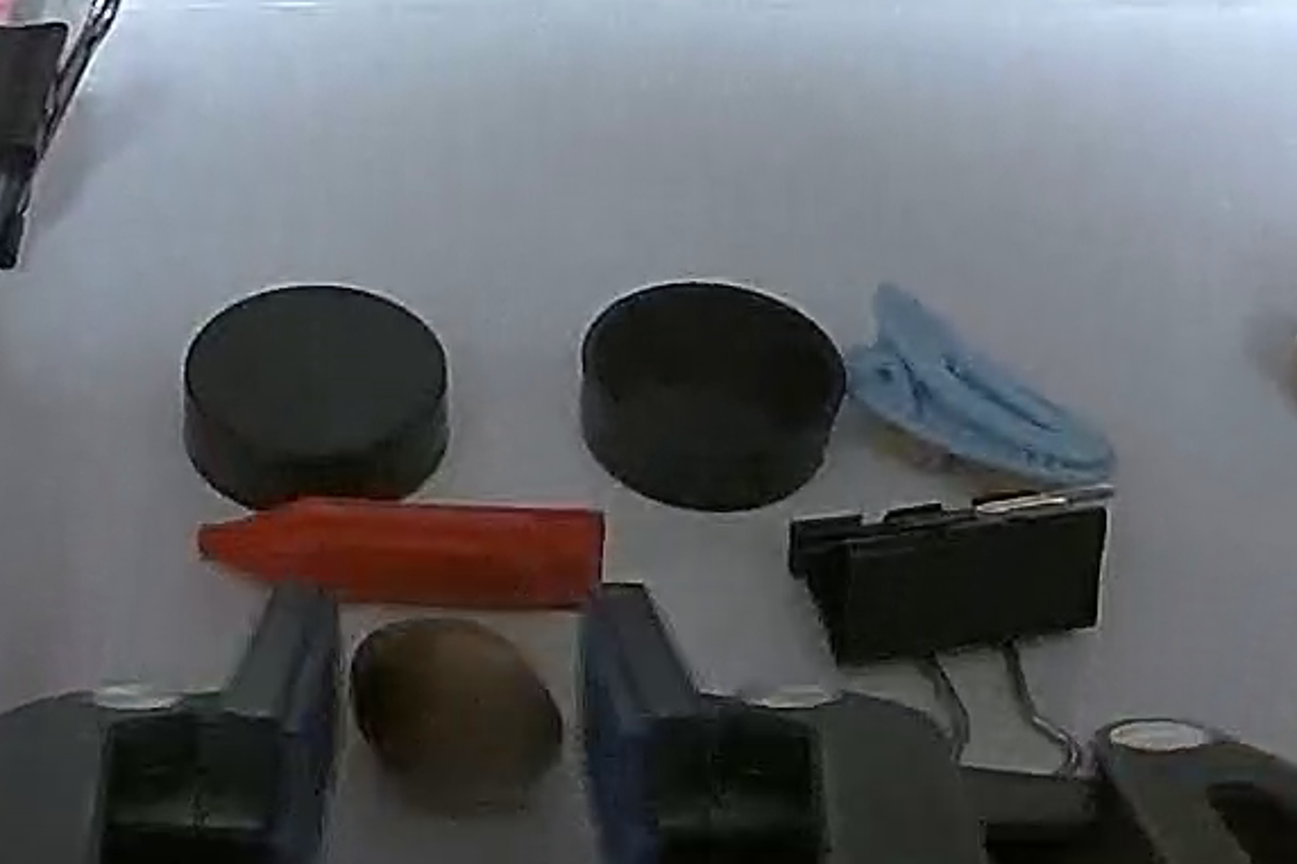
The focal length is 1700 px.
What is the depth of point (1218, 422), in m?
0.223
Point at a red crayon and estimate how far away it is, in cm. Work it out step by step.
Position in the image: (407, 556)
Edges: (198, 549), (601, 561)
Size in the image = √((601 − 198)² + (561 − 549)²) = 403 px
True size ≈ 4.6 cm
Distance from the camera = focal length × true size / size in the image = 1700 × 4.6 / 403 = 19.4 cm
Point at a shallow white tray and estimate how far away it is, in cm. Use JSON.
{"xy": [708, 148], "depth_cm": 27.6}
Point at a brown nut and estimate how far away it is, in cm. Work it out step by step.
Position in the image: (459, 708)
Edges: (456, 617), (456, 817)
Size in the image = 817 − 617 = 200 px
True size ≈ 2.1 cm
Distance from the camera = focal length × true size / size in the image = 1700 × 2.1 / 200 = 17.9 cm
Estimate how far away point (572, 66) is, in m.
0.295
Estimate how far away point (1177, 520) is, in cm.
20.7
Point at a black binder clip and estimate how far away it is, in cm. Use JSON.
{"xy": [951, 579], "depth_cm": 18.5}
